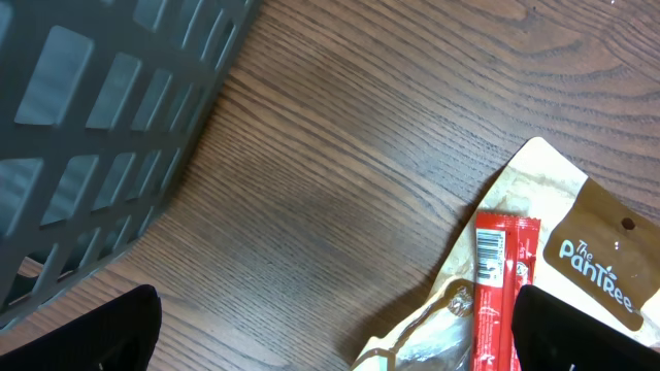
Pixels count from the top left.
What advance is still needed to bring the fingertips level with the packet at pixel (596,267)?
8.5 centimeters
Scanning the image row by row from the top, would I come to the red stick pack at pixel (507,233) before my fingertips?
Yes
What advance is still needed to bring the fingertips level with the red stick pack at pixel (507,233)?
9.1 centimeters
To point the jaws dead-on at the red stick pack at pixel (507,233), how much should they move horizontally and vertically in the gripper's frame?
Right: 10.3 centimeters, then down: 3.7 centimeters
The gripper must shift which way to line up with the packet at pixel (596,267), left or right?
Right
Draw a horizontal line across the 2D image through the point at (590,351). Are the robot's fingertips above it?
Yes
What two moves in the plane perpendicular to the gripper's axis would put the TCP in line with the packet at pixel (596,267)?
Right: 15.8 centimeters, then down: 5.7 centimeters
